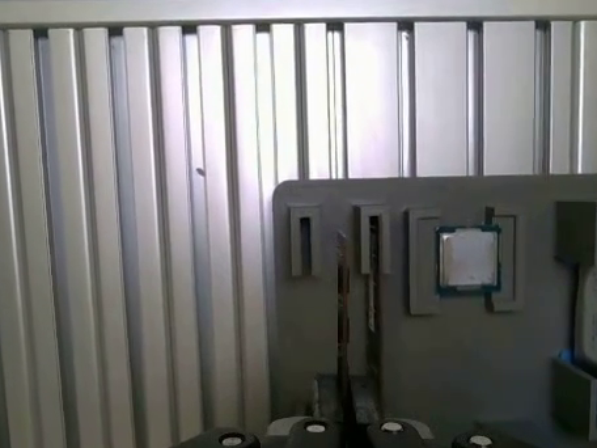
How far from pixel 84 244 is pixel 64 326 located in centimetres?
4.9

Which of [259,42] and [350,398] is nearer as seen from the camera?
[350,398]

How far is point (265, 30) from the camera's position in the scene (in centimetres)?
28.9

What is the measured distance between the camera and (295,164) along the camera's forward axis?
0.291 meters

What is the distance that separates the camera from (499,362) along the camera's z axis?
0.959 ft

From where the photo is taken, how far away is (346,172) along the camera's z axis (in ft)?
0.957

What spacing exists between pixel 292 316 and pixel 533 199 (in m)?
0.150

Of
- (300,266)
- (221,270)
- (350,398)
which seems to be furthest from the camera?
(221,270)

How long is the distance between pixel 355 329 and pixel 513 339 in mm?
92

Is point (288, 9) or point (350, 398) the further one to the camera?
point (288, 9)

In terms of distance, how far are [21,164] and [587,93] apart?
0.319 meters

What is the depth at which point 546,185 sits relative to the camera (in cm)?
28.8

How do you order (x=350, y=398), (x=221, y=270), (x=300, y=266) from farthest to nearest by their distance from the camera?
(x=221, y=270) → (x=300, y=266) → (x=350, y=398)

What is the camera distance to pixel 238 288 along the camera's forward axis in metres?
0.294

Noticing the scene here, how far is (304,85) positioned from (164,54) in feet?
0.256

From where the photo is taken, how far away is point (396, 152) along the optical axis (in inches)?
11.50

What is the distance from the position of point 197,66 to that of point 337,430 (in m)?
0.225

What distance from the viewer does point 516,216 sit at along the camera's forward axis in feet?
0.911

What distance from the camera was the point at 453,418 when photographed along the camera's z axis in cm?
29.3

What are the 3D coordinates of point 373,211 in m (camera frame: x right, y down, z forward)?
(0.038, -0.006, 0.262)

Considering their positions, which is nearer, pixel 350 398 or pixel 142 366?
pixel 350 398

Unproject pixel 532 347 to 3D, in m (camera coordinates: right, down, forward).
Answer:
(0.135, 0.071, 0.293)

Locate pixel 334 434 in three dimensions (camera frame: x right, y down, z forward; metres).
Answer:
(0.008, 0.048, 0.115)
